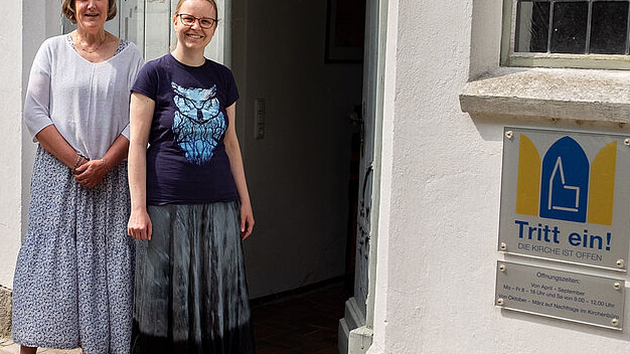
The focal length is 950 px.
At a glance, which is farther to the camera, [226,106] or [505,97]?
[226,106]

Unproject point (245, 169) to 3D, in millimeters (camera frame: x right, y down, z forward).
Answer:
(-434, -47, 5869)

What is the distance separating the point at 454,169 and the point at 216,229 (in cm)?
120

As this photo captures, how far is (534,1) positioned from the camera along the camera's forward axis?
365 cm

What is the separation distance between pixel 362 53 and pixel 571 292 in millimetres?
3504

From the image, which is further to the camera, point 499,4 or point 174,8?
point 174,8

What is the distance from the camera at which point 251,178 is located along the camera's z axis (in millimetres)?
5890

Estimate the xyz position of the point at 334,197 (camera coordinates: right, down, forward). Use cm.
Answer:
(13, 14, 660)

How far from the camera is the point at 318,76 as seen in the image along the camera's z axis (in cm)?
629

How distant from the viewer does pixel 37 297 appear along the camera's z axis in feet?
14.5

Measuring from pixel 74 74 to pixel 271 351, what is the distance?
6.46 feet

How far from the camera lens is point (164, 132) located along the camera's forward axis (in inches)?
162

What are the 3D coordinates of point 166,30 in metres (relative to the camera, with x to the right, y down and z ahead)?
(-0.80, -0.79, 5.03)

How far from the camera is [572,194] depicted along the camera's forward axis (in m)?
3.45

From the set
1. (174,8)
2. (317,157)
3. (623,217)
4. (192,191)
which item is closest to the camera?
(623,217)

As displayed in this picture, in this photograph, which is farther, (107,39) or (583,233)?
(107,39)

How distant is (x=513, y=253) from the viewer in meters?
3.57

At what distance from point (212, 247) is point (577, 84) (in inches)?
69.5

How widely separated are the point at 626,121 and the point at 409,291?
3.55 ft

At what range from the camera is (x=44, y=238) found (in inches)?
174

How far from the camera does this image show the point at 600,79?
3454 mm

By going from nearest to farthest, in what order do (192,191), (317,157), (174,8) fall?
(192,191) < (174,8) < (317,157)

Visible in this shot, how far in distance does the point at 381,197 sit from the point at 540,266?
711mm
